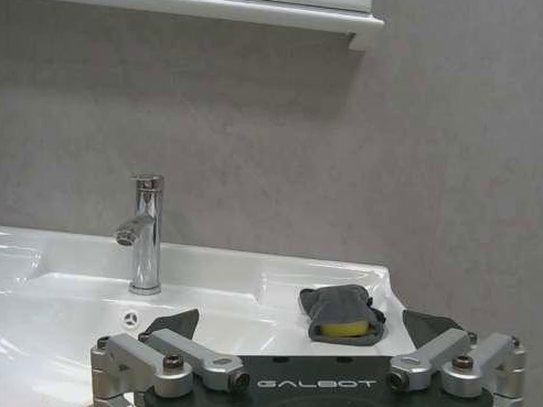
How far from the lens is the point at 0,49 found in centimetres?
74.1

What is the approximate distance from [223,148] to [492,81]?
47.3 centimetres

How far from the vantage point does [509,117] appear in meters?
0.736

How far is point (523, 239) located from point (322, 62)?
0.473 meters

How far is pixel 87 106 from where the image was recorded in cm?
74.5

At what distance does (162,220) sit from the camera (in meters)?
0.761

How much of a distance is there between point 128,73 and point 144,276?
342mm

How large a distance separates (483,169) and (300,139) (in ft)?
1.064

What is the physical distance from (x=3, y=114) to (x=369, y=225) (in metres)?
0.659

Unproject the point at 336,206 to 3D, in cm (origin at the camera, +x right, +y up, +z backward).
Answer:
(11.3, -0.6, -75.5)

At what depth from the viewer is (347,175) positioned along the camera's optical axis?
0.750 m

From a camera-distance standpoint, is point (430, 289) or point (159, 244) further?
point (430, 289)

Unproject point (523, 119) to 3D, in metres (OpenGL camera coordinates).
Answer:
(0.434, 0.144, -0.735)

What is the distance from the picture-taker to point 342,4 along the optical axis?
621 millimetres

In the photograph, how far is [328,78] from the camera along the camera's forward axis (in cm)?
73.5

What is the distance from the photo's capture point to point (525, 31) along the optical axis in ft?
2.363

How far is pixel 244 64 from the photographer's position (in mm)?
735

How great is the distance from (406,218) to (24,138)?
2.223 ft

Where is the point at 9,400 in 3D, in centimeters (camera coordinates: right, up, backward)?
(-33.7, -25.5, -54.9)
